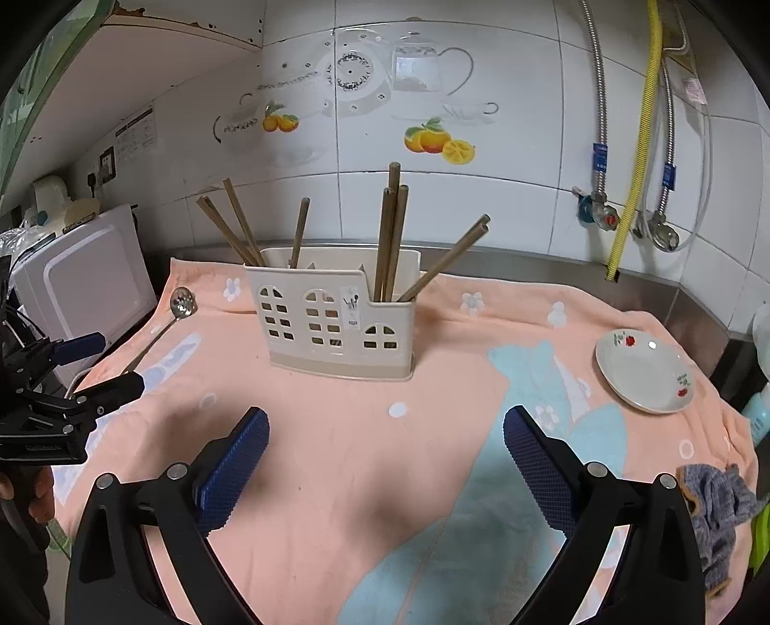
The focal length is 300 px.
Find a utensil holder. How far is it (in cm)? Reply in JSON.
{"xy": [322, 322], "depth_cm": 31.8}
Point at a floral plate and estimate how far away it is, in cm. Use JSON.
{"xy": [635, 365], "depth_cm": 32.8}
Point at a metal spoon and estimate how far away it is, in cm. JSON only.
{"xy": [183, 300], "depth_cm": 48.1}
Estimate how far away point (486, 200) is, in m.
0.381
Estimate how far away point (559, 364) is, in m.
0.362
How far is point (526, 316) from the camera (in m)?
0.426
